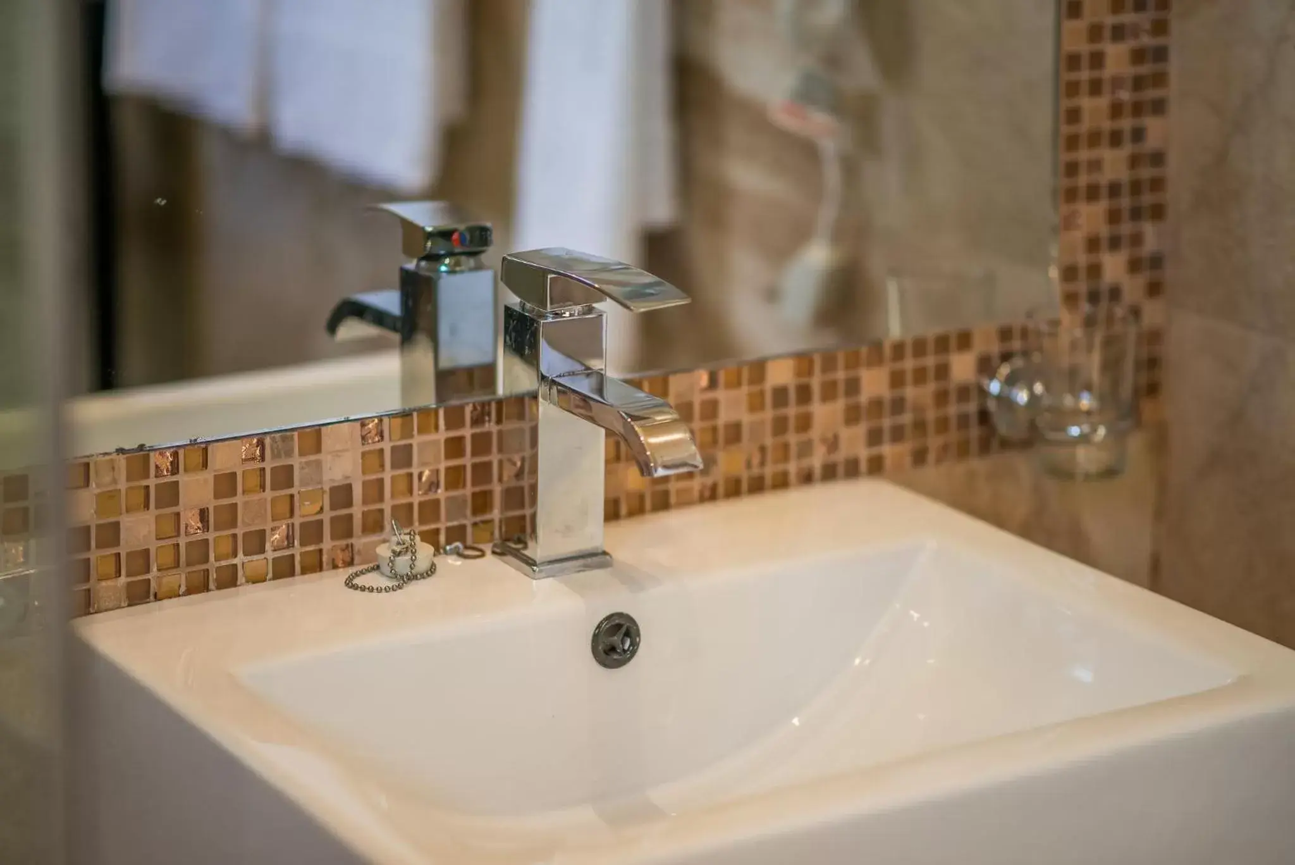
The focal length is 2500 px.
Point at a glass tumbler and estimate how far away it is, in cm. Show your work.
Location: (1084, 389)
Edge pixels: (1082, 478), (1087, 307)
Span in pixels = √((1087 - 1082)² + (478 - 307)²) = 171 px
Real span ≈ 10.2 cm
Distance from the camera = focal length · real span / span in pixels = 2500 · 10.2 / 171 = 149.1 cm
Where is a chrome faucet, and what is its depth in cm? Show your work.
Location: (582, 400)
Edge pixels: (576, 252), (584, 568)
Span in pixels = √((584 - 576)² + (568 - 252)²) = 316 px
Real span ≈ 16.0 cm
Distance from the camera = focal length · real span / span in pixels = 2500 · 16.0 / 316 = 126.6 cm
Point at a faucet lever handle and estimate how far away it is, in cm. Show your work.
Location: (583, 281)
Edge pixels: (500, 270), (692, 298)
Span in pixels = √((692 - 500)² + (298 - 270)²) = 194 px
Real span ≈ 9.6 cm
Distance from the camera = focal length · real span / span in pixels = 2500 · 9.6 / 194 = 123.7 cm
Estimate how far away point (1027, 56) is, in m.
1.507
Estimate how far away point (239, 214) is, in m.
1.271
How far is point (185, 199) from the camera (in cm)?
125.4
